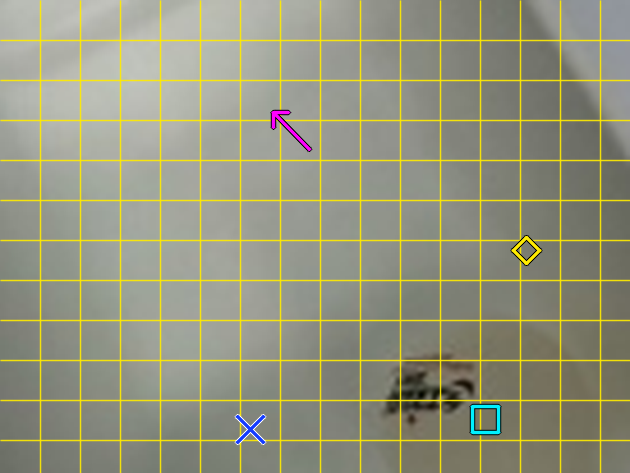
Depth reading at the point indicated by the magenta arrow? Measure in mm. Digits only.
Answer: 230
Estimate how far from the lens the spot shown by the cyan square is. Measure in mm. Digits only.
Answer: 207
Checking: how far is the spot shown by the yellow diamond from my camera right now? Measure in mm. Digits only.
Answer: 214
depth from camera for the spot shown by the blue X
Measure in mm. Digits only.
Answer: 214
